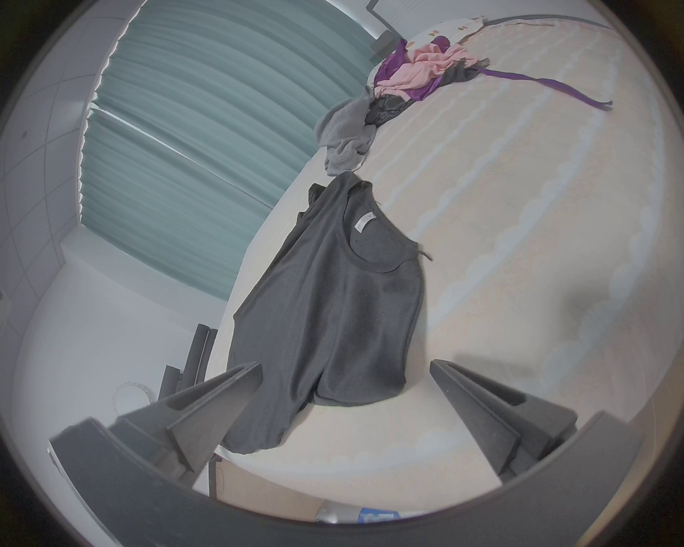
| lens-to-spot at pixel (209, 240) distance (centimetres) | 175 |
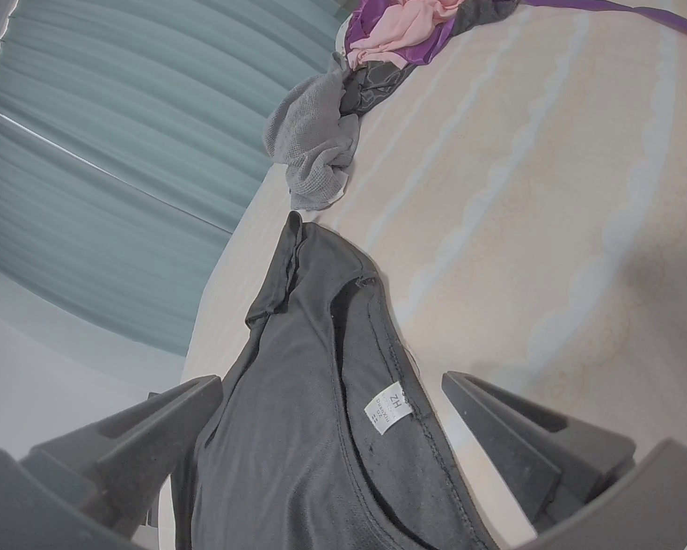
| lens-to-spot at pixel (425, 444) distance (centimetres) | 11 |
